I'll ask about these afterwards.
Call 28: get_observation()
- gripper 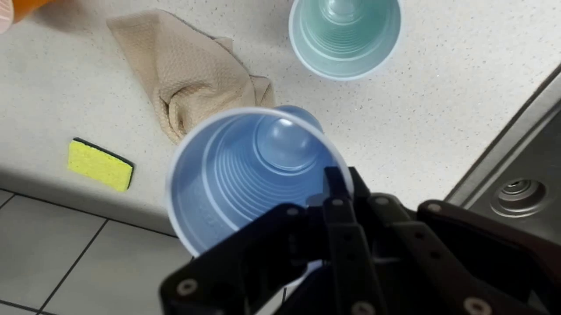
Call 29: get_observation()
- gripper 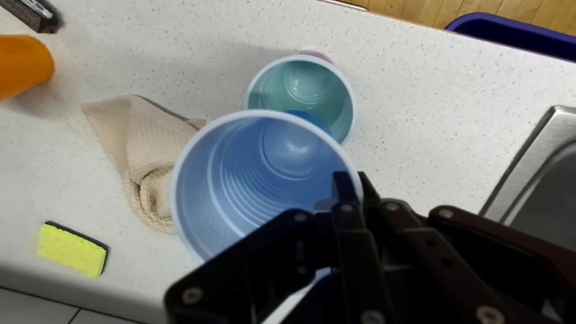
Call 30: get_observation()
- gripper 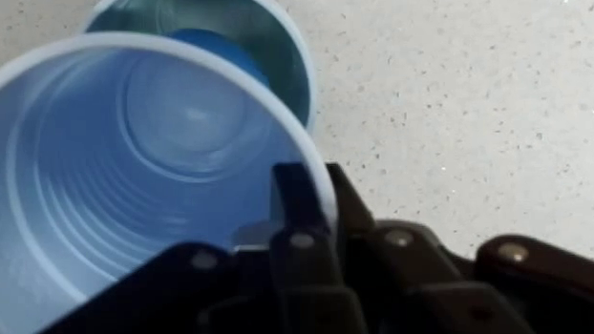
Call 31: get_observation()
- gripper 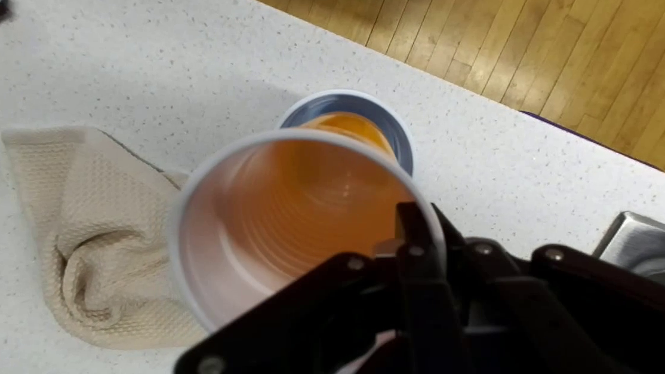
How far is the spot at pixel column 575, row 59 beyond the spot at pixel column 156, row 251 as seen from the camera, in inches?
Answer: 29.0in
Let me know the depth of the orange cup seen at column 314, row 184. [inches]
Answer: 8.7in
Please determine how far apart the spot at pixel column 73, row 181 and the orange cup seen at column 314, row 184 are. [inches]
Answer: 9.5in
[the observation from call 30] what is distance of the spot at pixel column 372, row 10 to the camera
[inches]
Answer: 14.2in
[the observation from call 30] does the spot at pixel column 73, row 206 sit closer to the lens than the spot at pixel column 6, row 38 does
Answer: Yes
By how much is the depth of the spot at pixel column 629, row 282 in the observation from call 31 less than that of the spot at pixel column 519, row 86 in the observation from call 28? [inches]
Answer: 10.9in
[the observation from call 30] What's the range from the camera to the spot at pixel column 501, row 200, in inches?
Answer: 16.2in
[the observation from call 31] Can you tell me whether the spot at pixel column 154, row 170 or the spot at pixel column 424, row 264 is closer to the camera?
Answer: The spot at pixel column 424, row 264
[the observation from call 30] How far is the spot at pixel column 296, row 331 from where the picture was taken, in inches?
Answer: 3.8in
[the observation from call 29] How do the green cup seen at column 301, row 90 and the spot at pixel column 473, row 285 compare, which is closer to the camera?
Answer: The spot at pixel column 473, row 285
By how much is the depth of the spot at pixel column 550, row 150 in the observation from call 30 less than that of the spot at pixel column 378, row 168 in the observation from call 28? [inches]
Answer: 3.8in
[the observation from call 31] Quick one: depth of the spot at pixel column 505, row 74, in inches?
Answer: 44.7in
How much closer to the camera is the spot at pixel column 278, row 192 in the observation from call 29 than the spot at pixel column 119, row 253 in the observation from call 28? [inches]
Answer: 16.4in
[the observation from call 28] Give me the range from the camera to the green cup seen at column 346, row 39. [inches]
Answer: 13.7in
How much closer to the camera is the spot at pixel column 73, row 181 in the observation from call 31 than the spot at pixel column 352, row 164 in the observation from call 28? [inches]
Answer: 5.6in
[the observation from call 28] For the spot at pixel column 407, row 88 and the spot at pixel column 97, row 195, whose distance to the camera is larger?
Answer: The spot at pixel column 97, row 195
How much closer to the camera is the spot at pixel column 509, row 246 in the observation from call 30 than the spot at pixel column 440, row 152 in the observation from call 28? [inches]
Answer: 12.9in
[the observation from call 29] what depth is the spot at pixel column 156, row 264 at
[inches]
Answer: 22.3in
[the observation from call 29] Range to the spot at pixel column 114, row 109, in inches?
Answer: 16.9in
